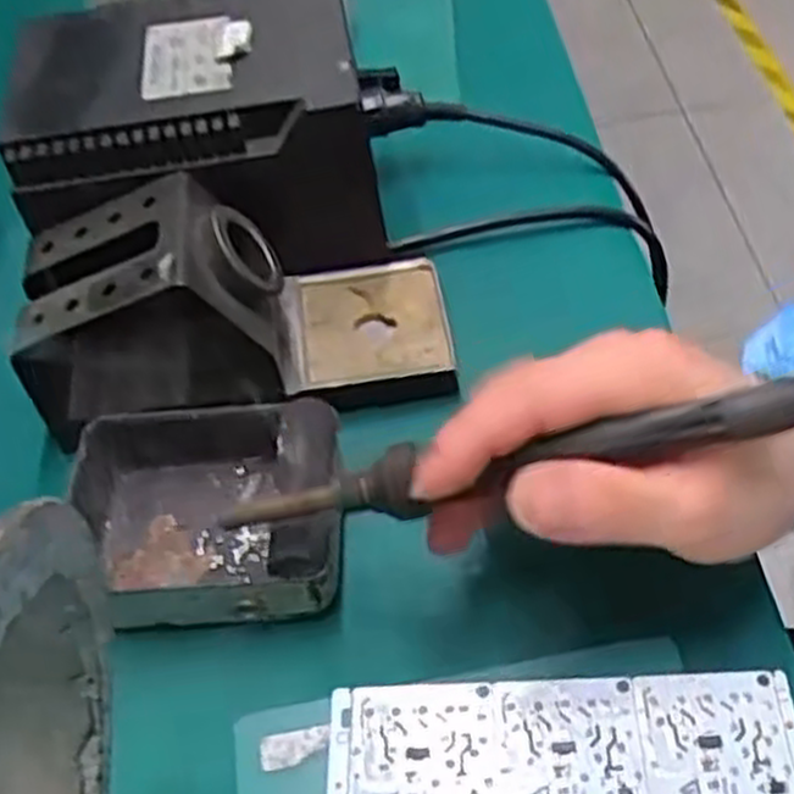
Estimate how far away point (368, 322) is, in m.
0.39
